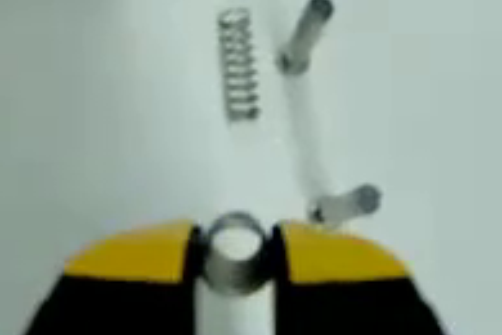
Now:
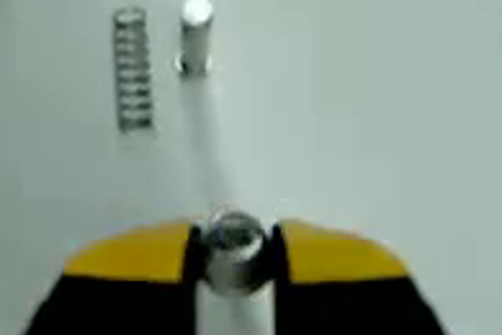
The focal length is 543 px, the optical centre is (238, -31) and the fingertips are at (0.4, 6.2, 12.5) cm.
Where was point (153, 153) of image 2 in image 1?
[257, 143]
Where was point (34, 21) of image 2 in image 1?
[135, 18]
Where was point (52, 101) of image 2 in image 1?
[160, 94]
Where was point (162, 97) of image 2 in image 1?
[265, 90]
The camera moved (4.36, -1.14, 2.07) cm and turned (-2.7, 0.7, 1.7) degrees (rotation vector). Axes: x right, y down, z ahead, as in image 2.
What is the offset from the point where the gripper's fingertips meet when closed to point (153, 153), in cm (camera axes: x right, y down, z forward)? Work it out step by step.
In image 1: (257, 143)
Lens distortion: small
With the camera's turn undone = (257, 143) rotated by (2.7, -0.7, -1.7) degrees = (255, 115)
Shift in x = 255 - 153 = 102 px
Pixels from centre = 255 - 238 = 17 px
Depth = (focal length * move right - pixels from centre * move ahead) / shift = (543 * 4.36 - 17 * 2.07) / 102 = (2367.48 - 35.19) / 102 = 2332.29 / 102 = 22.9 cm
Right of the camera ≈ -3.8 cm
Down from the camera ≈ 8.1 cm
From the fingertips = (right, down, depth) - fingertips = (-3.8, 8.1, 22.9) - (0.4, 6.2, 12.5) = (-4.2, 1.9, 10.4) cm
Between the fingers? no
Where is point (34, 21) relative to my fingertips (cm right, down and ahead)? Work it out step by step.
In image 1: (135, 18)
Lens distortion: too large to triangulate
Depth by eye ≈ 24.1 cm
Right of the camera ≈ -9.5 cm
Down from the camera ≈ 2.4 cm
From the fingertips = (right, down, depth) - fingertips = (-9.5, 2.4, 24.1) - (0.4, 6.2, 12.5) = (-9.9, -3.8, 11.6) cm
Between the fingers? no
